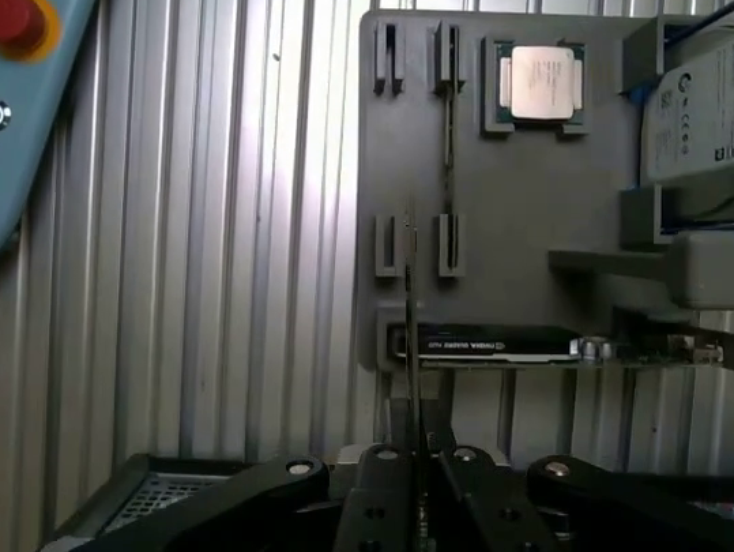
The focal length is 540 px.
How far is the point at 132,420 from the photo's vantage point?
0.328 meters

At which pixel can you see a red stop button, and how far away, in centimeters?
[7,11], 26.1 centimeters

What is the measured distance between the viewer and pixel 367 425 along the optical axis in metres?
0.337

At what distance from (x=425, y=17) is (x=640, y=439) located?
299 millimetres

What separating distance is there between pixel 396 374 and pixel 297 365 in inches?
2.42

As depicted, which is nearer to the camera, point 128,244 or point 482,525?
point 482,525

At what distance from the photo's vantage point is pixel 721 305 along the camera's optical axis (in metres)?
0.192

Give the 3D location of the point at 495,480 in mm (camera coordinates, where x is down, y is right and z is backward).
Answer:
(38, 24, -99)

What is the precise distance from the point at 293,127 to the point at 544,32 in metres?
0.163

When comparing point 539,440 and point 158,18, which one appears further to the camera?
point 539,440

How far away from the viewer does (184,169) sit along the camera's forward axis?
1.057 ft

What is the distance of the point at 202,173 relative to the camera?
32.3 cm

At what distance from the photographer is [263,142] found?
0.323m

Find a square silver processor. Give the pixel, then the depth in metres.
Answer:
(544, 77), 0.308 metres

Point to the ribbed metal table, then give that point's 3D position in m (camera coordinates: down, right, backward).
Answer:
(238, 203), at (-0.044, -0.077, -0.325)

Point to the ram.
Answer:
[411,327]

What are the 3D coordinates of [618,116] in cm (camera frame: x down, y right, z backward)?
(-9.8, 15.5, -32.5)

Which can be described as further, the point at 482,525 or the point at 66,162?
the point at 66,162

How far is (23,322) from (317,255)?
7.17 inches

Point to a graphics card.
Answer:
(496, 344)

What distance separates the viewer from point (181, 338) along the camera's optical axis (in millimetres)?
328

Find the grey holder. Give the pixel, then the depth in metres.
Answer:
(509, 203), 0.324 metres

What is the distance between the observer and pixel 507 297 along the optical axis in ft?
1.075
